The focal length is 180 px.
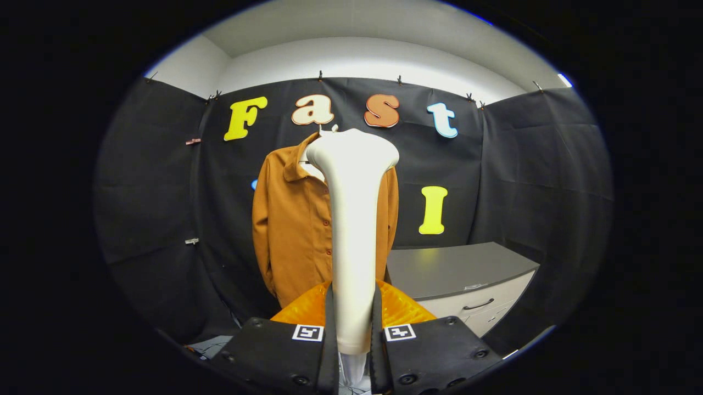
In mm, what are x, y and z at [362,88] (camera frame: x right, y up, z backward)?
(40, 795, -855)

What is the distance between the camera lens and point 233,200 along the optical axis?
0.830 m

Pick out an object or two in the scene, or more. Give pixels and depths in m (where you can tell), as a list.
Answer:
- white hanger (335,129)
- white plastic garment steamer (351,219): 0.119 m
- grey tabletop (456,269): 0.432 m
- dark drawer handle (479,304): 0.327 m

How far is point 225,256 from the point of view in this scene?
848mm

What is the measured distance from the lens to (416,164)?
906mm

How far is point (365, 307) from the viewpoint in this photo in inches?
4.10

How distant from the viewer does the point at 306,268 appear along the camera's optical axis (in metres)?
0.490

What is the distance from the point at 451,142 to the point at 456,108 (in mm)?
317

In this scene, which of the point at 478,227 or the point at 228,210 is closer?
the point at 228,210

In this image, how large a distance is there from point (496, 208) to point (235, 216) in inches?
59.64

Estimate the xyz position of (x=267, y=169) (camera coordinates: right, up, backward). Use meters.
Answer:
(-0.266, 0.122, -0.486)

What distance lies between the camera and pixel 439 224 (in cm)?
95.0

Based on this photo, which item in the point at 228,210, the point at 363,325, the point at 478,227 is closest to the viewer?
the point at 363,325

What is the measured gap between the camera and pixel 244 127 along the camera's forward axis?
820 mm

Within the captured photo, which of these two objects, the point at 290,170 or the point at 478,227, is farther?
the point at 478,227

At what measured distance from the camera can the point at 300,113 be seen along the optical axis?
83.4cm

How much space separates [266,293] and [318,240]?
79.4cm

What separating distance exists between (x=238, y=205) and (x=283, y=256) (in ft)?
1.904
